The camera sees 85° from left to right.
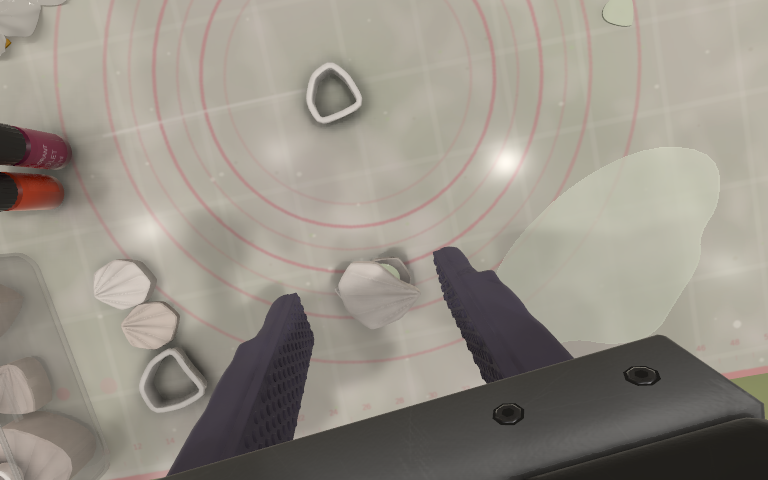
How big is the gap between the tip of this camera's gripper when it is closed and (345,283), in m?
0.037

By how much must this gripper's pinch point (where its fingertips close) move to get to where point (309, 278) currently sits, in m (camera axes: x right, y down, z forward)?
(-0.038, -0.002, 0.061)

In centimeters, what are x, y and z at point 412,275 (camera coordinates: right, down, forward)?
(1.6, 2.1, 24.4)

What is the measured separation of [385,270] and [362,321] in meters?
0.029

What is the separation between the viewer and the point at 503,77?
234mm

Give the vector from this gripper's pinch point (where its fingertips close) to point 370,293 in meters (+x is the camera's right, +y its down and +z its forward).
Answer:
(-0.002, 0.003, 0.033)

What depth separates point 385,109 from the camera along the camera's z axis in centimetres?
23.5

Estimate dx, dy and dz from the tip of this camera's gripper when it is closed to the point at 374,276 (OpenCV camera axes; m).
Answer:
(0.000, -0.006, 0.033)

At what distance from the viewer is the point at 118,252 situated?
24.3 centimetres

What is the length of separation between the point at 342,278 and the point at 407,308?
0.037 meters

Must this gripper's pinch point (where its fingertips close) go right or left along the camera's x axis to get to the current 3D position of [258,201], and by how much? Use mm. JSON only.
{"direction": "left", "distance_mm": 66}

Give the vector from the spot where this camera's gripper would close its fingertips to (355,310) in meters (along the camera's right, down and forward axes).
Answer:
(-0.010, 0.012, 0.035)

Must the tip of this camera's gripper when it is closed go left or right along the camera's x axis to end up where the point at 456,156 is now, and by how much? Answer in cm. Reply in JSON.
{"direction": "right", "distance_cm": 4.6}

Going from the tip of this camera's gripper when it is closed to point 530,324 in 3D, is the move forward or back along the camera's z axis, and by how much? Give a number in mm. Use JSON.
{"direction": "back", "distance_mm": 79}

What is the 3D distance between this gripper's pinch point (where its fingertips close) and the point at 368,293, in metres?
0.034

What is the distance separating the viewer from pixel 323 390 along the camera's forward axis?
0.824 ft

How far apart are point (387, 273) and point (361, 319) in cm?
2.8

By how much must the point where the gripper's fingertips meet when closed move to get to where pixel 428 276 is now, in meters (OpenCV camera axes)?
(0.031, -0.003, 0.061)

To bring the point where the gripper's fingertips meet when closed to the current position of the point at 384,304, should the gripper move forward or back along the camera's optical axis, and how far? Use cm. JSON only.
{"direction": "forward", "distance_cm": 3.4}

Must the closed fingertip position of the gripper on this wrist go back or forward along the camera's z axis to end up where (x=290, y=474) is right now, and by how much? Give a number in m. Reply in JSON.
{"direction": "back", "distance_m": 0.119}
